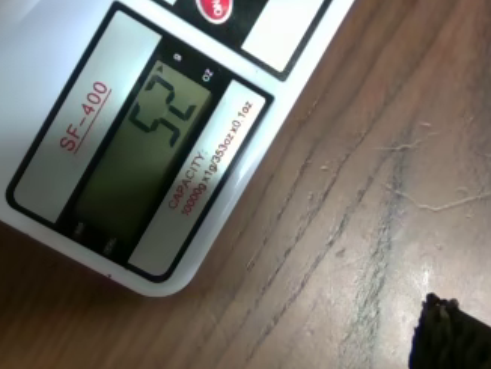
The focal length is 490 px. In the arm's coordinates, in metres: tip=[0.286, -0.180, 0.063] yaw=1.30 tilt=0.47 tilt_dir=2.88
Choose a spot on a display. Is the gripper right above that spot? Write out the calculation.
Display: pixel (128, 182)
Where the gripper would land: (187, 271)
Offset right in the picture ≈ -0.018 m
Offset up in the picture ≈ 0.027 m
Picture right, in the arm's axes = (cos(yaw), sin(yaw)) = (cos(1.30), sin(1.30)) = (0.267, 0.964)
Picture up, in the arm's axes = (-sin(yaw), cos(yaw)) = (-0.964, 0.267)
Move = offset right × picture right + offset up × picture up = -0.018 × (0.267, 0.964) + 0.027 × (-0.964, 0.267) = (-0.031, -0.010) m
New position = tip + move = (0.286, -0.180) + (-0.031, -0.010) = (0.255, -0.190) m
Length of the move = √((-0.031)² + (-0.010)²) = 0.033 m
Lined up (within 0.02 m)? 0.033 ≥ 0.02, so no
